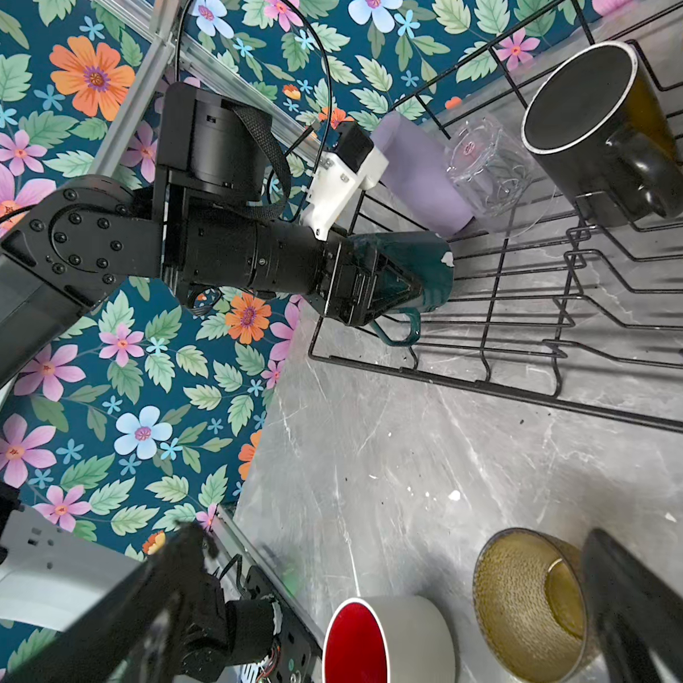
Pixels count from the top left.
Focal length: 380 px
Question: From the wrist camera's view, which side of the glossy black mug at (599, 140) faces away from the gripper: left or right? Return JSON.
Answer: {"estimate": "right"}

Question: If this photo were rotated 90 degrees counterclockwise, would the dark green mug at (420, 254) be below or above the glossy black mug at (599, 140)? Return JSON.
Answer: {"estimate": "below"}

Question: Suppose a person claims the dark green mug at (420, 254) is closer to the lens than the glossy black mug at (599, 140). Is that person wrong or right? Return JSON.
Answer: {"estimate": "wrong"}

